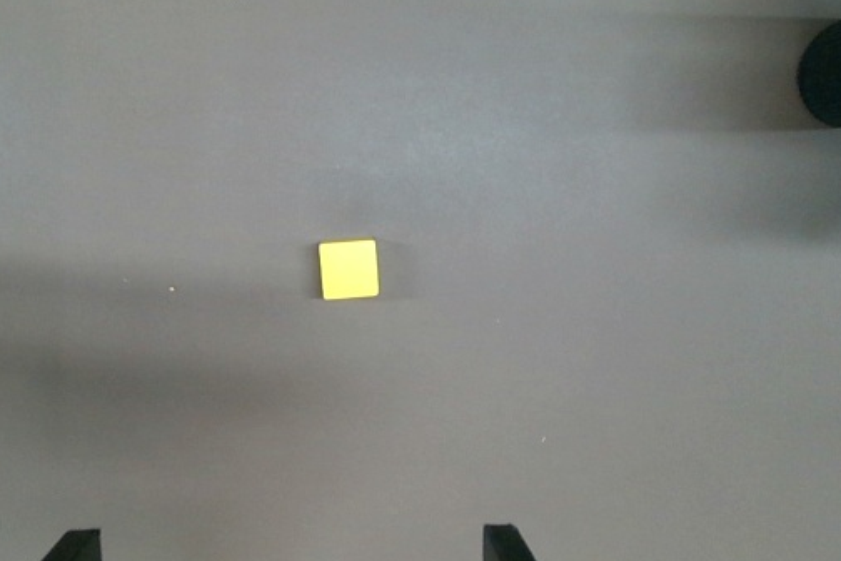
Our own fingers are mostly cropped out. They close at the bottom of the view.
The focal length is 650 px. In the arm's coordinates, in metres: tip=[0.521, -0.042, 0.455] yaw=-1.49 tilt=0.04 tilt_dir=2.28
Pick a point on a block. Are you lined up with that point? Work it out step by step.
Block: at (349, 269)
Going straight down, the gripper lands at: (335, 298)
Gap right in the picture ≈ 0.014 m
Gap up in the picture ≈ 0.032 m
Picture right, in the arm's axes = (cos(yaw), sin(yaw)) = (cos(-1.49), sin(-1.49)) = (0.081, -0.997)
Picture up, in the arm's axes = (-sin(yaw), cos(yaw)) = (0.997, 0.081)
Move = gap right * picture right + gap up * picture up = 0.014 * (0.081, -0.997) + 0.032 * (0.997, 0.081) = (0.033, -0.011) m
New position = tip + move = (0.521, -0.042) + (0.033, -0.011) = (0.554, -0.053) m
Distance to move = sqrt(0.033^2 + (-0.011)^2) = 0.035 m
Lined up (within 0.02 m)? 0.035 >= 0.02, so no
